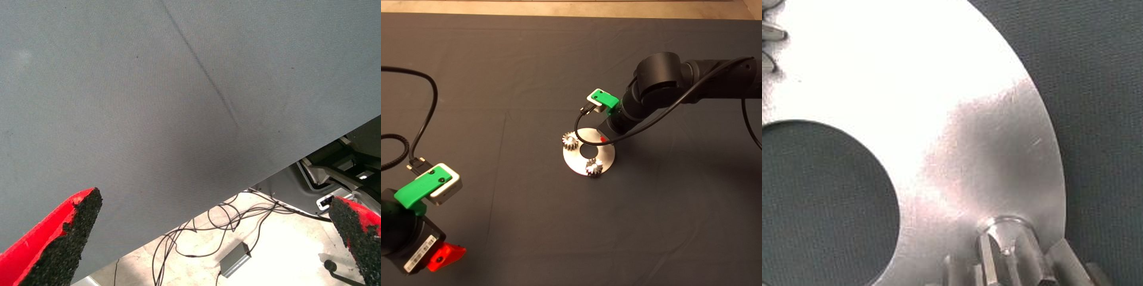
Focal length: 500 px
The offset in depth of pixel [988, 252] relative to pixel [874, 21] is -3 centimeters.
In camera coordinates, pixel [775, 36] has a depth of 12 centimeters.
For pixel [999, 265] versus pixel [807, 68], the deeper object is pixel [807, 68].
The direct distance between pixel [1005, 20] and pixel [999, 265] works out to 7 centimeters.
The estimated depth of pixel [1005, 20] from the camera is 13 centimeters.
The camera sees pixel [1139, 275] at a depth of 14 centimeters.
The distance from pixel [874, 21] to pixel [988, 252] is 6 centimeters.
